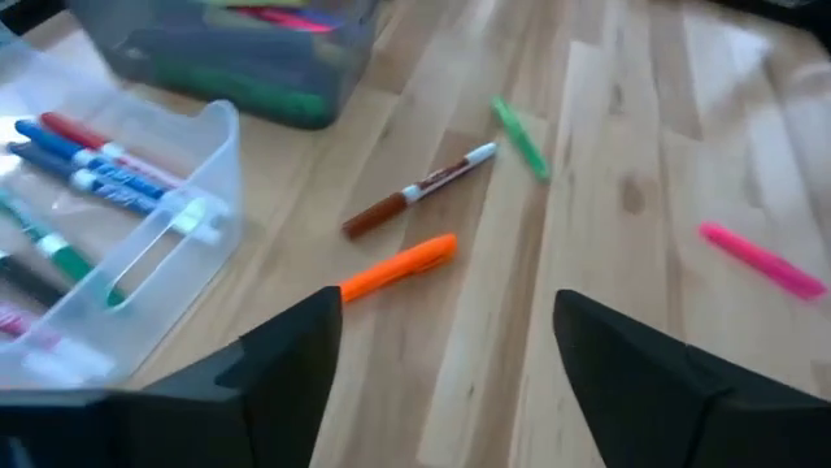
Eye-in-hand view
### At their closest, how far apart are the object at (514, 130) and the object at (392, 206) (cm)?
approximately 2.4 centimetres

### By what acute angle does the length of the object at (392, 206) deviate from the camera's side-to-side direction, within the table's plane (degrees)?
approximately 41°

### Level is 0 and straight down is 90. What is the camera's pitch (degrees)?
approximately 55°

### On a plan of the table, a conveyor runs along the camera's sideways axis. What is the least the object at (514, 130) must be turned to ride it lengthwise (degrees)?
approximately 72°

